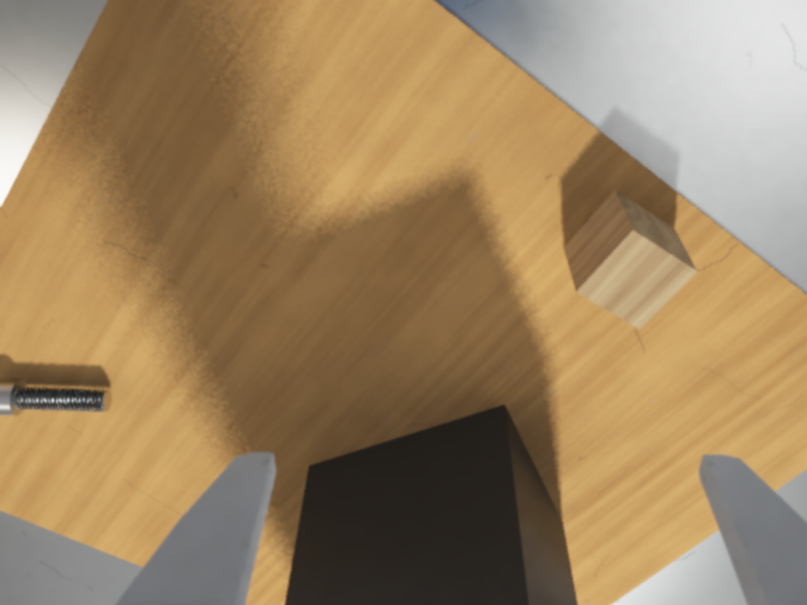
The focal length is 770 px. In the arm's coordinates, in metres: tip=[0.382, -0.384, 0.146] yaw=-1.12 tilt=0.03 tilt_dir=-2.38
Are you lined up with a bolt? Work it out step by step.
Bolt: at (49, 398)
Spot straight below the gripper: (463, 172)
Error right in the image ≈ -0.139 m
Error up in the image ≈ -0.081 m
Image right, in the arm's axes = (cos(yaw), sin(yaw)) = (cos(-1.12), sin(-1.12)) = (0.436, -0.900)
Image up, in the arm's axes = (-sin(yaw), cos(yaw)) = (0.900, 0.436)
Move = error right · image right + error up · image up = -0.139 · (0.436, -0.900) + (-0.081) · (0.900, 0.436) = (-0.134, 0.090) m
New position = tip + move = (0.382, -0.384) + (-0.134, 0.090) = (0.248, -0.294) m
Length of the move = √((-0.134)² + 0.090²) = 0.161 m
Lined up (within 0.02 m)? 0.161 ≥ 0.02, so no
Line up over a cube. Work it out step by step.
Cube: at (628, 260)
Spot straight below the gripper: (463, 172)
Error right in the image ≈ 0.046 m
Error up in the image ≈ -0.015 m
Image right, in the arm's axes = (cos(yaw), sin(yaw)) = (cos(-1.12), sin(-1.12)) = (0.436, -0.900)
Image up, in the arm's axes = (-sin(yaw), cos(yaw)) = (0.900, 0.436)
Move = error right · image right + error up · image up = 0.046 · (0.436, -0.900) + (-0.015) · (0.900, 0.436) = (0.007, -0.048) m
New position = tip + move = (0.382, -0.384) + (0.007, -0.048) = (0.389, -0.432) m
Length of the move = √(0.007² + (-0.048)²) = 0.049 m
Already lined up (within 0.02 m)? 0.049 ≥ 0.02, so no
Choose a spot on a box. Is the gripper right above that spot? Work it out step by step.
Box: at (433, 528)
Spot straight below the gripper: (463, 172)
Error right in the image ≈ -0.009 m
Error up in the image ≈ -0.103 m
Image right, in the arm's axes = (cos(yaw), sin(yaw)) = (cos(-1.12), sin(-1.12)) = (0.436, -0.900)
Image up, in the arm's axes = (-sin(yaw), cos(yaw)) = (0.900, 0.436)
Move = error right · image right + error up · image up = -0.009 · (0.436, -0.900) + (-0.103) · (0.900, 0.436) = (-0.097, -0.037) m
New position = tip + move = (0.382, -0.384) + (-0.097, -0.037) = (0.285, -0.421) m
Length of the move = √((-0.097)² + (-0.037)²) = 0.104 m
Lined up (within 0.02 m)? 0.104 ≥ 0.02, so no
